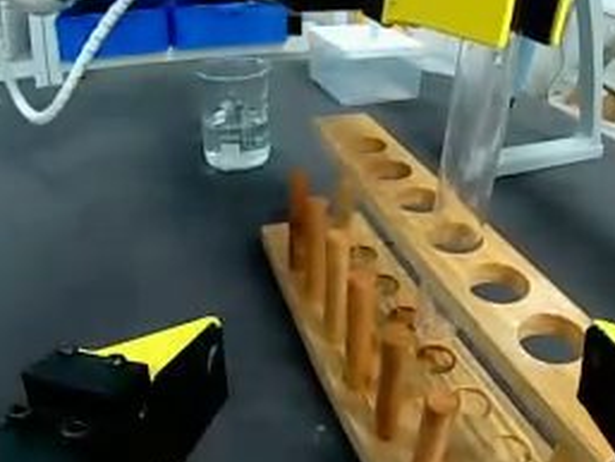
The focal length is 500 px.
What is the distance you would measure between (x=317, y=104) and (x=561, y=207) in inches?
11.83

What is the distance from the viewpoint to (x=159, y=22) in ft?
5.16

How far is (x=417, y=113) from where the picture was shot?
1.725 ft

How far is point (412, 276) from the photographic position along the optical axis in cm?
29.9

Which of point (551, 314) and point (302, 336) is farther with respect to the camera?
point (302, 336)

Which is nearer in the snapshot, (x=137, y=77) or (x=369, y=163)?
(x=369, y=163)

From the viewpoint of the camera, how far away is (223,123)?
40.0 cm

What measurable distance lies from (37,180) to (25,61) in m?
1.54

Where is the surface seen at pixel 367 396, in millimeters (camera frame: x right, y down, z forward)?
(24, 73, 212)

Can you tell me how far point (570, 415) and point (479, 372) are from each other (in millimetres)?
107

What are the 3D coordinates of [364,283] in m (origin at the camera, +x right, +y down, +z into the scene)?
(0.020, 0.019, 0.183)

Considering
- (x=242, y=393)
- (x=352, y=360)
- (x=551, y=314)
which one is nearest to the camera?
(x=551, y=314)

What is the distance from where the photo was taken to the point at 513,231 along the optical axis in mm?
337

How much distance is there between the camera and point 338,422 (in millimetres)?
218

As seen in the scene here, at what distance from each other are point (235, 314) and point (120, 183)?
0.19 meters

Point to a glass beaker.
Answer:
(235, 113)

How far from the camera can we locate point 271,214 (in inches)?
14.47

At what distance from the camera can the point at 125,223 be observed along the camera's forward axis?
35.6 cm
